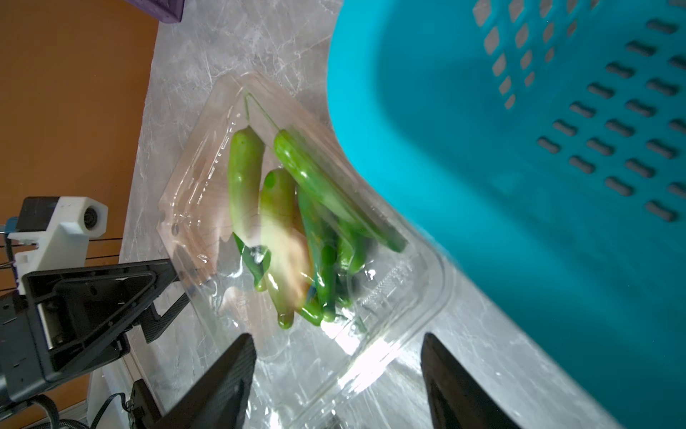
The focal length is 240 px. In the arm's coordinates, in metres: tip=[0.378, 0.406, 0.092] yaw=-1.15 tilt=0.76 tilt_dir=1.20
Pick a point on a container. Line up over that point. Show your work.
Container: at (318, 364)
Spot straight below the gripper: (400, 299)
Error right in the image ~ -0.068 m
Error up in the image ~ -0.059 m
Image right, in the arm's axes = (cos(yaw), sin(yaw)) = (cos(-1.15), sin(-1.15)) = (0.408, -0.913)
Image up, in the arm's axes = (-sin(yaw), cos(yaw)) = (0.913, 0.408)
Move = error right * image right + error up * image up = -0.068 * (0.408, -0.913) + (-0.059) * (0.913, 0.408) = (-0.082, 0.038) m
New position = tip + move = (0.378, 0.406) + (-0.082, 0.038) = (0.296, 0.444) m
Length of the move = sqrt((-0.082)**2 + 0.038**2) = 0.090 m
Lined up already (within 0.02 m)? 0.090 >= 0.02, so no
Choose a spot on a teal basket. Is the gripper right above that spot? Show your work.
Teal basket: at (563, 124)
Spot straight below the gripper: (400, 299)
Error right in the image ~ 0.080 m
Error up in the image ~ 0.090 m
Image right, in the arm's axes = (cos(yaw), sin(yaw)) = (cos(-1.15), sin(-1.15)) = (0.408, -0.913)
Image up, in the arm's axes = (-sin(yaw), cos(yaw)) = (0.913, 0.408)
Move = error right * image right + error up * image up = 0.080 * (0.408, -0.913) + 0.090 * (0.913, 0.408) = (0.115, -0.036) m
New position = tip + move = (0.378, 0.406) + (0.115, -0.036) = (0.493, 0.370) m
Length of the move = sqrt(0.115**2 + (-0.036)**2) = 0.121 m
Lined up (within 0.02 m)? 0.121 >= 0.02, so no
